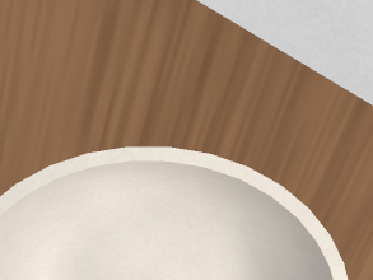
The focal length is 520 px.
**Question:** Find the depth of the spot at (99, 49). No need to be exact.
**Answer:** Looks like 12 cm.

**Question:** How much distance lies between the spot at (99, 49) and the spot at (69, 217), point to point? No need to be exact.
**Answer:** That's roughly 4 cm.

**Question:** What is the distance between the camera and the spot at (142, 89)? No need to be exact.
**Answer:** It's 12 cm away.

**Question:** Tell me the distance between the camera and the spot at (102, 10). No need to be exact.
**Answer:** It's about 11 cm away.

